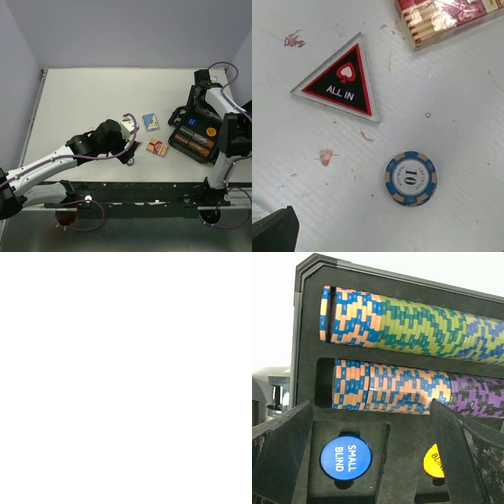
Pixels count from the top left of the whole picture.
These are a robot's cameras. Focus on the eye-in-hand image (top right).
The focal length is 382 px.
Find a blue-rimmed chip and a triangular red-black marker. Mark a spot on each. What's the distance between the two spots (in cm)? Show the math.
Blue-rimmed chip: pixel (410, 178), depth ~ 29.7 cm
Triangular red-black marker: pixel (338, 84), depth ~ 28.7 cm
Gap across the image ~ 8.9 cm
Depth gap = 29.7 - 28.7 = 1.0 cm
Straight-line distance = sqrt(gap across the image**2 + depth gap**2) = sqrt(8.9**2 + 1.0**2) = 9.0 cm
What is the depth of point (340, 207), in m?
0.295
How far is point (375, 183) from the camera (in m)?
0.297
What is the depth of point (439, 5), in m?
0.278
